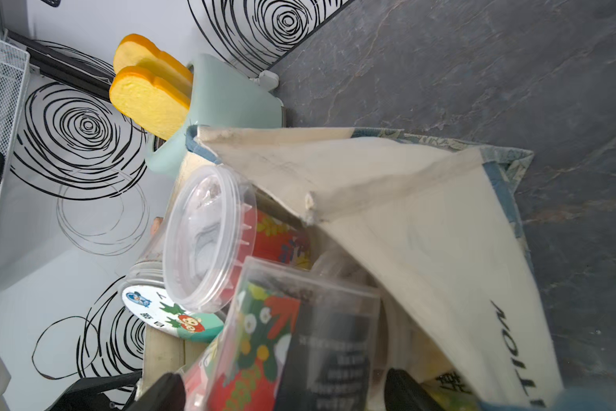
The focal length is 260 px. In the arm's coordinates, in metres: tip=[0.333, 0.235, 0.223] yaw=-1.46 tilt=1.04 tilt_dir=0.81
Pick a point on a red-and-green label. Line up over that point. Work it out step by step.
Red-and-green label: pixel (282, 358)
Spot straight below the gripper: (285, 384)
Offset right in the picture ~ 0.014 m
Offset up in the picture ~ 0.011 m
Picture right, in the arm's axes = (cos(yaw), sin(yaw)) = (cos(-1.46), sin(-1.46)) = (0.111, -0.994)
Picture up, in the arm's axes = (-sin(yaw), cos(yaw)) = (0.994, 0.111)
Move = offset right * picture right + offset up * picture up = 0.014 * (0.111, -0.994) + 0.011 * (0.994, 0.111) = (0.012, -0.013) m
New position = tip + move = (0.333, 0.235) + (0.012, -0.013) = (0.345, 0.222) m
Length of the move = sqrt(0.012**2 + (-0.013)**2) = 0.018 m
Already lined up (within 0.02 m)? 0.018 < 0.02, so yes
